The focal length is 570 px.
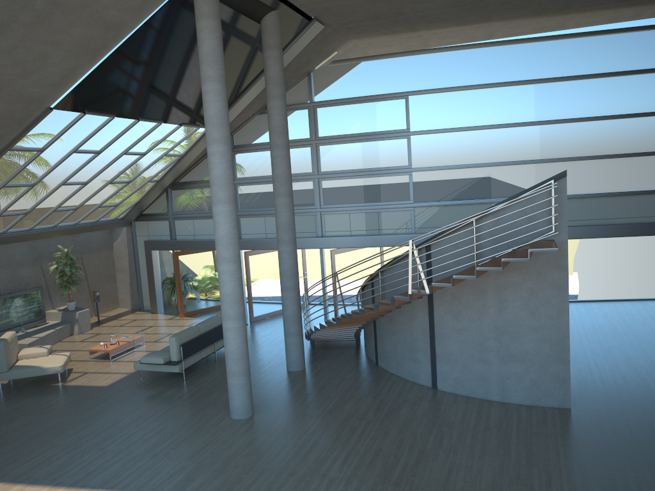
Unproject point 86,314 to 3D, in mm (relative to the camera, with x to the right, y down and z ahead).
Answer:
(-6706, 1915, 15795)

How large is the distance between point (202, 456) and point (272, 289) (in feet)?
27.5

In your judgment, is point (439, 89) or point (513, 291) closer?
point (513, 291)

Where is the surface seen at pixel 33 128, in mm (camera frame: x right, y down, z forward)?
(-5052, -2017, 9749)

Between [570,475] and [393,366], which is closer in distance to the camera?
[570,475]

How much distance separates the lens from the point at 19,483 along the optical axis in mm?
7525

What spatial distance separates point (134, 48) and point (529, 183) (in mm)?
9277

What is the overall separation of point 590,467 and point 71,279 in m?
13.7

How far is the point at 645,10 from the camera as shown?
13001 mm

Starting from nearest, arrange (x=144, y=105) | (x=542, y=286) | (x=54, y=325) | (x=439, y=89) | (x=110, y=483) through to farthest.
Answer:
(x=110, y=483), (x=542, y=286), (x=144, y=105), (x=439, y=89), (x=54, y=325)

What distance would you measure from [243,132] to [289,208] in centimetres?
534

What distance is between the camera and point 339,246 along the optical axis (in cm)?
1461

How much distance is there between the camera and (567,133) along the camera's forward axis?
13342 millimetres

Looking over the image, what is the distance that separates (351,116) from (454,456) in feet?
30.3

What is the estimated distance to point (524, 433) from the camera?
314 inches

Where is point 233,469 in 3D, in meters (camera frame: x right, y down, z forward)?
(-1.25, 2.97, 7.51)

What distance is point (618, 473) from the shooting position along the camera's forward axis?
268 inches

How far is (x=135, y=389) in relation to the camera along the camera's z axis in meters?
10.9

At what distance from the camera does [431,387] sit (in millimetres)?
9930

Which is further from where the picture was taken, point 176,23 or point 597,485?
point 176,23

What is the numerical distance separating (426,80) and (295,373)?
25.1 ft

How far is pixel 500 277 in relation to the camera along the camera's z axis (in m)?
8.86

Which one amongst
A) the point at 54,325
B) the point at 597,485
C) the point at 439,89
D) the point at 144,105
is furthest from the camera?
the point at 54,325
